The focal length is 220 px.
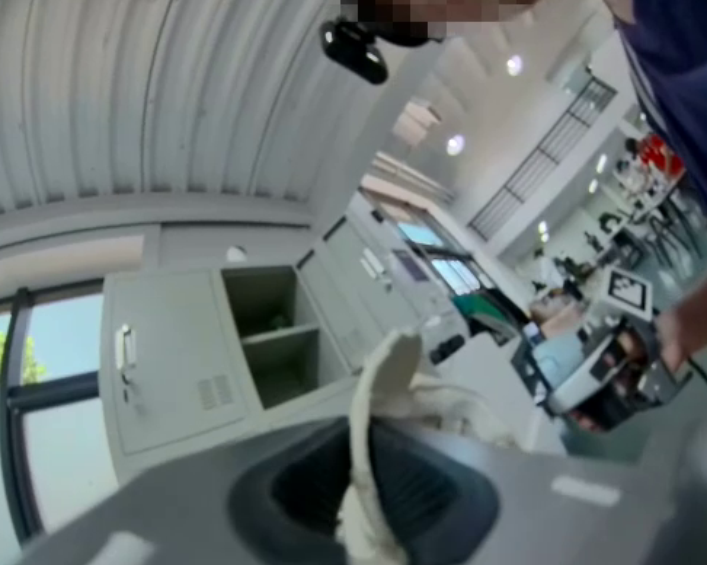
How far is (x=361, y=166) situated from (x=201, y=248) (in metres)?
1.222

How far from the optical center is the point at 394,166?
15.053 ft

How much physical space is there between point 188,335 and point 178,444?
23.8 centimetres

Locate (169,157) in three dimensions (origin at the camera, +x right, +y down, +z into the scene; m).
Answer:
(-1.088, -0.779, 1.019)

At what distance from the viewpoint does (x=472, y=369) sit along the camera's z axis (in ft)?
2.486

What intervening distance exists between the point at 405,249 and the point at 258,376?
2.097 m

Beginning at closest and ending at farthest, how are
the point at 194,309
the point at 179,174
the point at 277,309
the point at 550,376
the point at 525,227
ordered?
1. the point at 194,309
2. the point at 277,309
3. the point at 179,174
4. the point at 550,376
5. the point at 525,227

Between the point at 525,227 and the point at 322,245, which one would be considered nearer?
the point at 322,245

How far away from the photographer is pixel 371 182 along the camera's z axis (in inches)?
170.47

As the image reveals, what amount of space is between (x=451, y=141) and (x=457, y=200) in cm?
172.4

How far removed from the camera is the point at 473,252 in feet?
16.840

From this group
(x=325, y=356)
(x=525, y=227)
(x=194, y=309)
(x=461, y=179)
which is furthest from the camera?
(x=461, y=179)

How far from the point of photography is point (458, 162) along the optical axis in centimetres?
555.5

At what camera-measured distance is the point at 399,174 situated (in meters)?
4.815

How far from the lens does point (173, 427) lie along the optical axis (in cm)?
28.8

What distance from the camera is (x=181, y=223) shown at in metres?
1.211

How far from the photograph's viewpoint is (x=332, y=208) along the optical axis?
1.764 m

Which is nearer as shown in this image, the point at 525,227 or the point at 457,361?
the point at 457,361

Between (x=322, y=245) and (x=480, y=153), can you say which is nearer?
(x=322, y=245)

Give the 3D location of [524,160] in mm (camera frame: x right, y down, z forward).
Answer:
(4448, -3328, 4652)

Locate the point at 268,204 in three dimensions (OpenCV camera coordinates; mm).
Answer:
(-638, -599, 1583)

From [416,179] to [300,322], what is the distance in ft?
18.103

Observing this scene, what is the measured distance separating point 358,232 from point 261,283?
0.366 m
